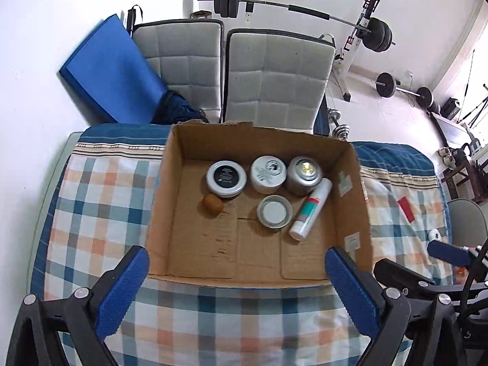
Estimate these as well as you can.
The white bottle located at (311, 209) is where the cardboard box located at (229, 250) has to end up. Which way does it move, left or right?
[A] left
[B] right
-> [B]
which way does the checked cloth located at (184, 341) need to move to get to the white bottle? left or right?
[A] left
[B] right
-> [B]
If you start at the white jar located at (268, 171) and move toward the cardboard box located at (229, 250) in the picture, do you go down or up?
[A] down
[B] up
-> [A]
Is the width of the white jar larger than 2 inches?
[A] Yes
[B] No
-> [A]
